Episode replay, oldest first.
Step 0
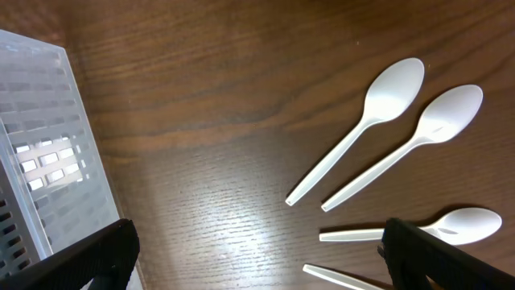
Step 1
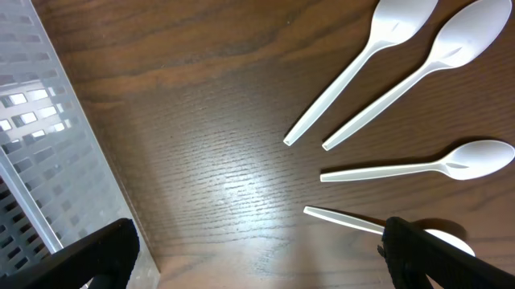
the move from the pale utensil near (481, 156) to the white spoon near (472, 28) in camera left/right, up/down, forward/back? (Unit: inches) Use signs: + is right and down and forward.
(-1.5, -3.8, -1.4)
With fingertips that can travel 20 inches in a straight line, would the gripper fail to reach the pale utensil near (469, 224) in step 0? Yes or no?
no
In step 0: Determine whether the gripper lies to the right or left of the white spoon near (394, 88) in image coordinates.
left
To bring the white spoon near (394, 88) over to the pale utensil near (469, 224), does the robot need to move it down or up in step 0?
down
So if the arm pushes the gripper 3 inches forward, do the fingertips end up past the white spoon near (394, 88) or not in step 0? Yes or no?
no
